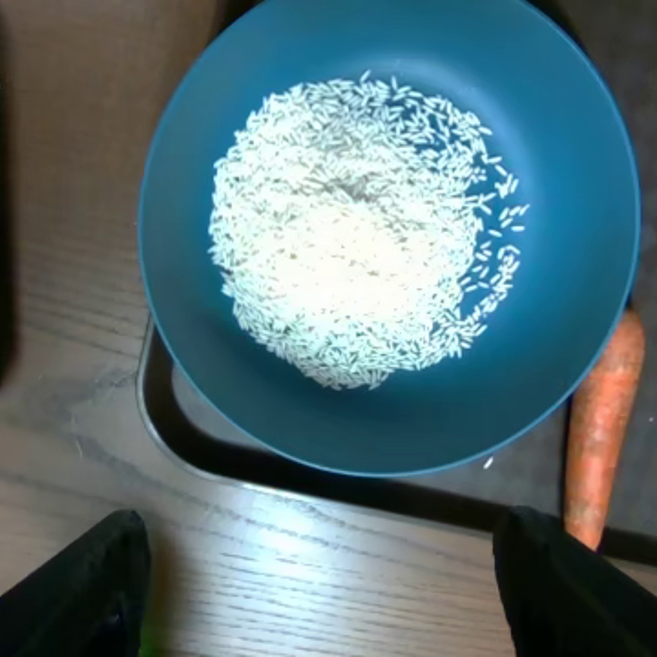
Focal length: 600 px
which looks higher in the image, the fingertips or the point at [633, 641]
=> The fingertips.
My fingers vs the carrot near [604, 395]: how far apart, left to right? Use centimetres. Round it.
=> Right: 13 centimetres.
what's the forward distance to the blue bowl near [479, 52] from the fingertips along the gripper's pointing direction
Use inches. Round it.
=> Approximately 8 inches.
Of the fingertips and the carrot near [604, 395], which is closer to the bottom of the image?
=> The fingertips.
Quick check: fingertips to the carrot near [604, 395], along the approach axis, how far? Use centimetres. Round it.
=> Approximately 17 centimetres.
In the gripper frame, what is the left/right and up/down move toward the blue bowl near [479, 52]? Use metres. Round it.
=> Right: 0.07 metres, then up: 0.07 metres.
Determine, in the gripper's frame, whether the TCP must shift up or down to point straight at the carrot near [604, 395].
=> Down.
